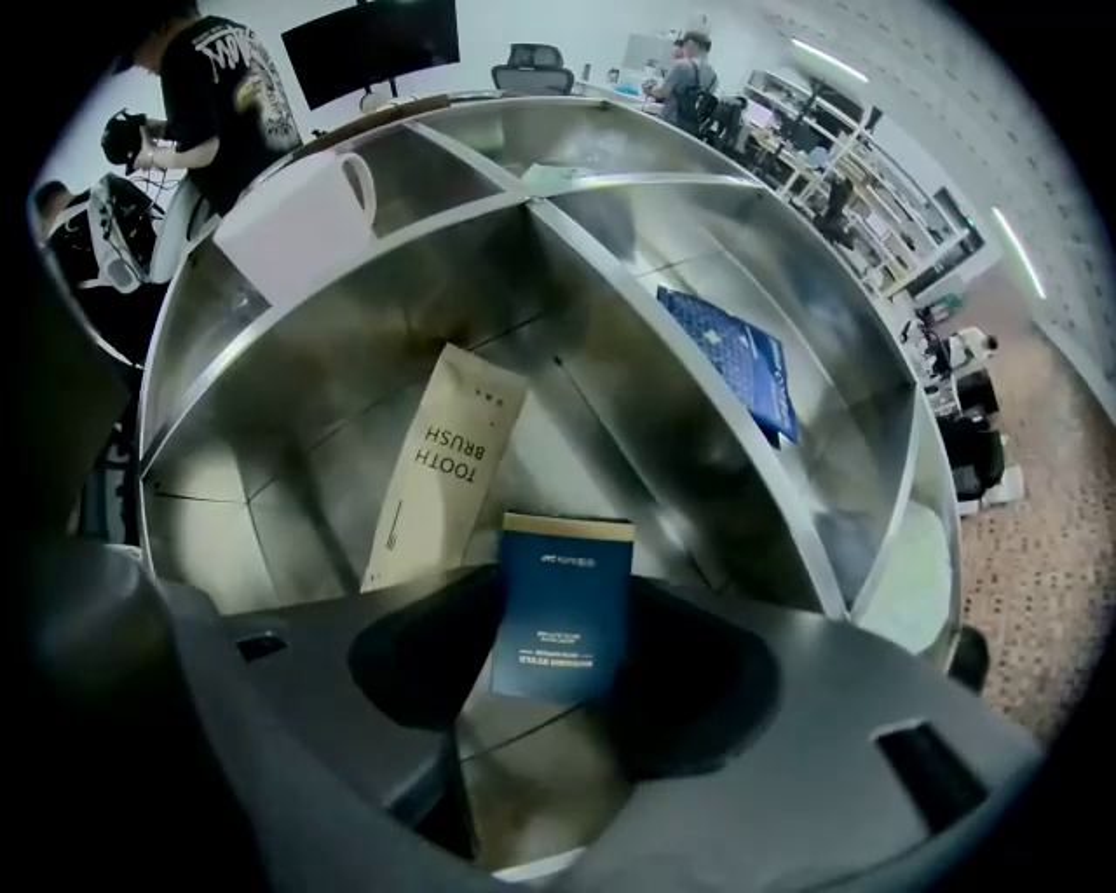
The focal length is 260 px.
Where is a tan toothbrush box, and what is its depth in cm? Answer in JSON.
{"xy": [440, 463], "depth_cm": 11.0}
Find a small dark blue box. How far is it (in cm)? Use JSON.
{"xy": [562, 602], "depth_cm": 8.8}
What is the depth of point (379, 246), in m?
0.069
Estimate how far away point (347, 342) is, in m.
0.089
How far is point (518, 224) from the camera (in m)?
0.088
